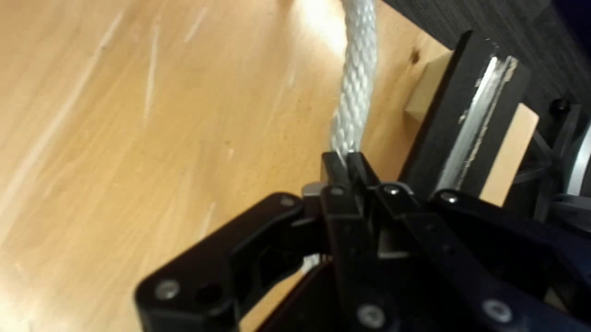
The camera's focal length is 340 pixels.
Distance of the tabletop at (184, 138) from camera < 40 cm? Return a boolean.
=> true
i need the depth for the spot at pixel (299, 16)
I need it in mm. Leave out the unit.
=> 308
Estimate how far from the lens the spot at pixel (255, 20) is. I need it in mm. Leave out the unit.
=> 297
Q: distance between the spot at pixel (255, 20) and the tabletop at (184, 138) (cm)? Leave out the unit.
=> 12.1
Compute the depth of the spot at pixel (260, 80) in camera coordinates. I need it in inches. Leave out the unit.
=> 11.8
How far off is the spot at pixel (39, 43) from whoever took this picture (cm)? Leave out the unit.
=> 25.3
